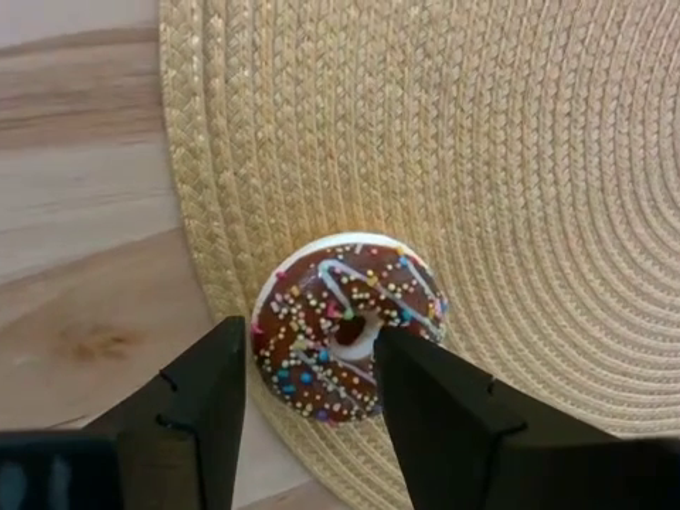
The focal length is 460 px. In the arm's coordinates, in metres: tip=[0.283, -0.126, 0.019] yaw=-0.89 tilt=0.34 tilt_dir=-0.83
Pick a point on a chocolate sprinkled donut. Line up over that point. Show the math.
Chocolate sprinkled donut: at (350, 285)
Going straight down, the gripper lands at: (316, 339)
Error right in the image ≈ 0.004 m
Error up in the image ≈ 0.016 m
Image right, in the arm's axes = (cos(yaw), sin(yaw)) = (cos(-0.89), sin(-0.89)) = (0.629, -0.777)
Image up, in the arm's axes = (-sin(yaw), cos(yaw)) = (0.777, 0.629)
Move = error right × image right + error up × image up = 0.004 × (0.629, -0.777) + 0.016 × (0.777, 0.629) = (0.015, 0.007) m
Goal = tip + move = (0.283, -0.126) + (0.015, 0.007) = (0.298, -0.119) m
Length of the move = √(0.015² + 0.007²) = 0.017 m
Lined up before the move (within 0.02 m)? 0.017 < 0.02, so yes
